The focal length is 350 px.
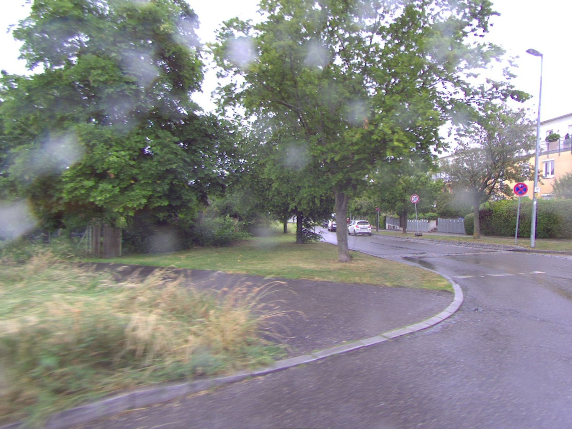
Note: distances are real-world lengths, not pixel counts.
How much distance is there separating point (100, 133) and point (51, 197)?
9.10 ft

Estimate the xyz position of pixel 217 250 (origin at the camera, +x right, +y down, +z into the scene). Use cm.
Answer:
(-299, 152, 1569)

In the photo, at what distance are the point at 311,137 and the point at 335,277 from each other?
11.9 feet

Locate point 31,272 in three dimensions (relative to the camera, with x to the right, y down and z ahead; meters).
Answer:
(-5.42, 1.19, 7.78)

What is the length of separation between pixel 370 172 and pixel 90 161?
9300mm

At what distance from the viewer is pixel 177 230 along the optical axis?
1641cm

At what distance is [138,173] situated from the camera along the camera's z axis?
41.8ft

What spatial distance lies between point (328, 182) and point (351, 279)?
113 inches

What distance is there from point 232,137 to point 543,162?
2735 cm

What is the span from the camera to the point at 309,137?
9.36m

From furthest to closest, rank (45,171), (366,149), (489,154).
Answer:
(489,154) → (45,171) → (366,149)

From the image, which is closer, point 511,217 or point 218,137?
point 218,137

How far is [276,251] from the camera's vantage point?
1468cm

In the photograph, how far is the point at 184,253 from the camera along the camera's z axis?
47.3ft

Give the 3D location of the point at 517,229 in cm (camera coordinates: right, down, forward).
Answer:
(1501, 94, 2214)

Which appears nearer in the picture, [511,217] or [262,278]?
[262,278]

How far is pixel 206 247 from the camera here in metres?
16.4

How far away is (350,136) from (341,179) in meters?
1.73

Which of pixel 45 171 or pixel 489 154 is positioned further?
pixel 489 154

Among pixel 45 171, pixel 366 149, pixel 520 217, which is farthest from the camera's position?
pixel 520 217

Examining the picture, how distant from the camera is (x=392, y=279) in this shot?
316 inches

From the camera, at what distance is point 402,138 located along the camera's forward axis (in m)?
7.05

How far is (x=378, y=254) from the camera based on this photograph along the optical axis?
12922 mm
